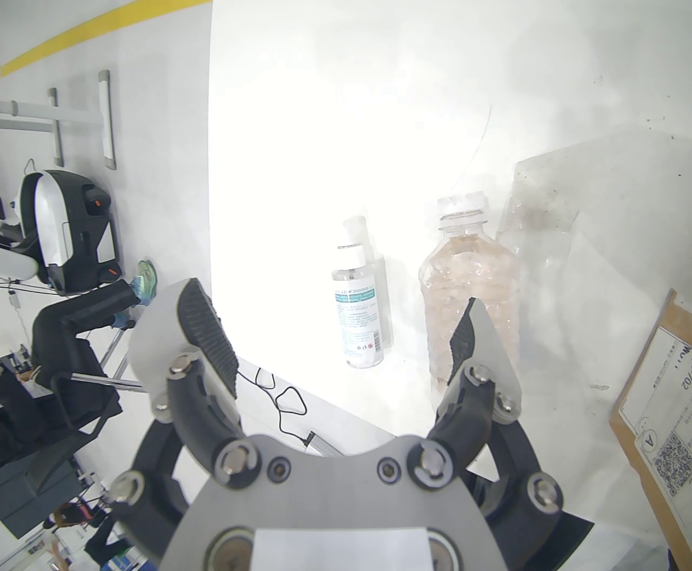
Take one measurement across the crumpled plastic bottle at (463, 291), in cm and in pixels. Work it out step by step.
Real size ≈ 6.4 cm
Edge pixels: (422, 296), (517, 285)
Size in the image = √((517 − 422)² + (296 − 285)²) = 96 px
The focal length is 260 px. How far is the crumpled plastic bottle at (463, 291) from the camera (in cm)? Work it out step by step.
Distance = focal length × real size / size in the image = 260 × 6.4 / 96 = 17.3 cm
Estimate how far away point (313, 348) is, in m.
0.310
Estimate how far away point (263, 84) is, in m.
0.242
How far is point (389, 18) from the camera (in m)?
0.184
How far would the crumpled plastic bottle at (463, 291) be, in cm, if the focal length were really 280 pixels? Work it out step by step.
Distance = focal length × real size / size in the image = 280 × 6.4 / 96 = 18.7 cm
